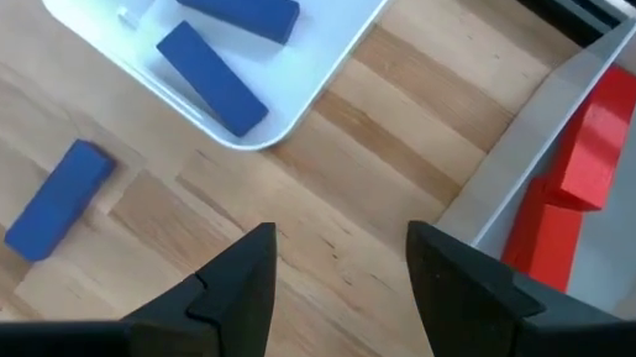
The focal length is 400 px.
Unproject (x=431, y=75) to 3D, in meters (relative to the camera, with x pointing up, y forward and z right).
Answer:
(0.068, 0.265, 0.075)

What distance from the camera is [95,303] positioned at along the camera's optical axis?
250 mm

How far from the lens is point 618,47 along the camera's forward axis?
0.19m

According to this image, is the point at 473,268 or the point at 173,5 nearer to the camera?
the point at 473,268

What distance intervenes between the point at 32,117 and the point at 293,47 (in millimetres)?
176

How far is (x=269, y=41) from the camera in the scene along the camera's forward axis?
0.844ft

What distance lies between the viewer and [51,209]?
9.34 inches

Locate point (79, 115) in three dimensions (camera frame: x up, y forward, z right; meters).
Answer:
(0.041, 0.253, -0.155)

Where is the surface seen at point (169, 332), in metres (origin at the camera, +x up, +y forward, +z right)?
(-0.017, 0.044, -0.016)

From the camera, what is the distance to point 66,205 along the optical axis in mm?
238

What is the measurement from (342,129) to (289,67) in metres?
0.05

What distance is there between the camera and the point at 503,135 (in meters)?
0.27

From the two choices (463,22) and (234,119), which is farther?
(463,22)

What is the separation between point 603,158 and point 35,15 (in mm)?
368

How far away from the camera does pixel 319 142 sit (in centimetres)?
26.0

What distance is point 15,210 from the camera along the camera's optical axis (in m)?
0.25

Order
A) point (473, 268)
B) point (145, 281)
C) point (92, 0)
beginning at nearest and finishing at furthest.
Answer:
point (473, 268) < point (92, 0) < point (145, 281)

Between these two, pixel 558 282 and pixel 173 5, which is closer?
pixel 558 282

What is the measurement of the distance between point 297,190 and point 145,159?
3.95 inches

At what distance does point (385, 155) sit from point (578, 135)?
0.372 feet

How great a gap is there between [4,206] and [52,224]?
43 mm

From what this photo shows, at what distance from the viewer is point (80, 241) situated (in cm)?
25.1

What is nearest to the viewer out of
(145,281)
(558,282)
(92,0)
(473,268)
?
(473,268)
